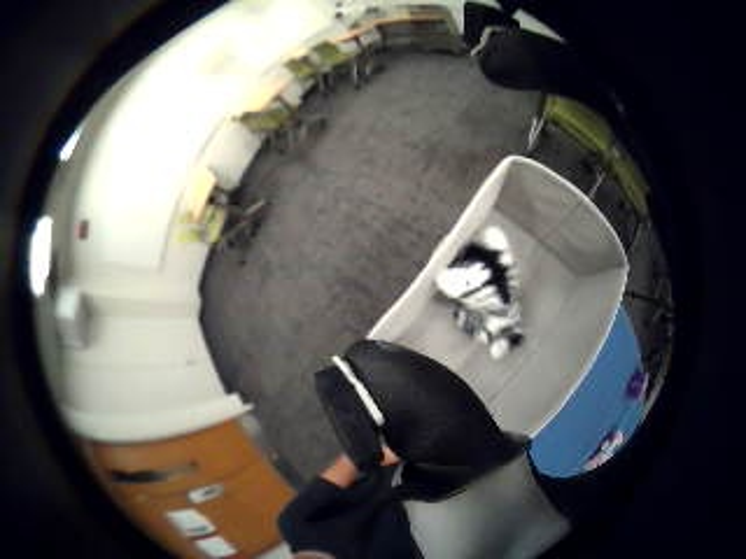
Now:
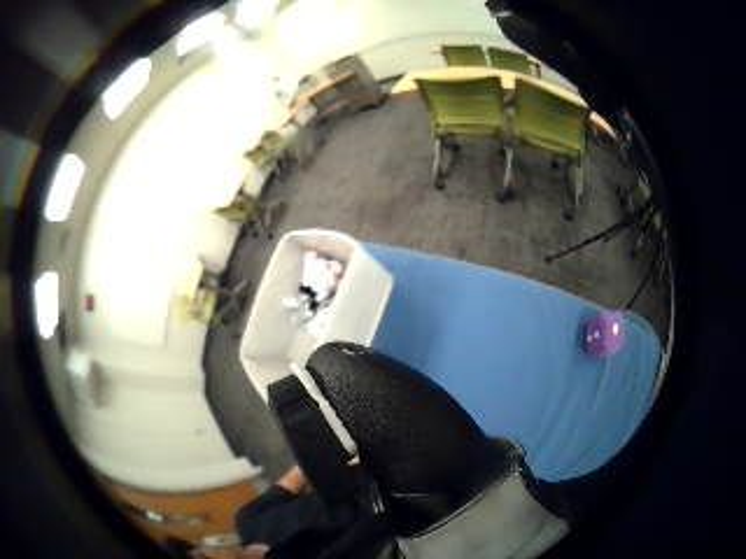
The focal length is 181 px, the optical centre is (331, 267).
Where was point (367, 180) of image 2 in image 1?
[439, 126]
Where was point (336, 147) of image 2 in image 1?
[400, 83]
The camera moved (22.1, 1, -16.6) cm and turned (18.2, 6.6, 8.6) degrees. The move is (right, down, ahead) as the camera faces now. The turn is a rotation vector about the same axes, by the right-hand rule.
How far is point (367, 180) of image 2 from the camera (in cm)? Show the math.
Match in image 1: (439, 126)
Lens distortion: too large to triangulate
Depth by eye ≈ 161.2 cm
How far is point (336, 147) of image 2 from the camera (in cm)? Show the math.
Match in image 1: (400, 83)
Lens distortion: too large to triangulate
Depth by eye ≈ 215.7 cm
